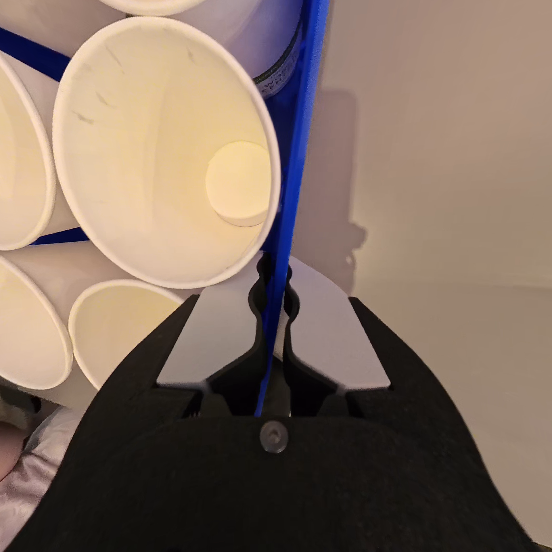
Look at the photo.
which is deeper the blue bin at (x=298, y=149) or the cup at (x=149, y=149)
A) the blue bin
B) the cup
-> B
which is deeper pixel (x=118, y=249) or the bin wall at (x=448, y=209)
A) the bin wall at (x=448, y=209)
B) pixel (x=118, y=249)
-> A
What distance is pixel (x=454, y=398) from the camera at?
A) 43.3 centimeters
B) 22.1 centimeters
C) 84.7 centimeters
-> B
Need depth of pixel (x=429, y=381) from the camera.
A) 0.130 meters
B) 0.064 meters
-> B
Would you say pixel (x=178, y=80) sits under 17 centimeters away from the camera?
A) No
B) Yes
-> B
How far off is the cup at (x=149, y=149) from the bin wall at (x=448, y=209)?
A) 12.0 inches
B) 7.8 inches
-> B
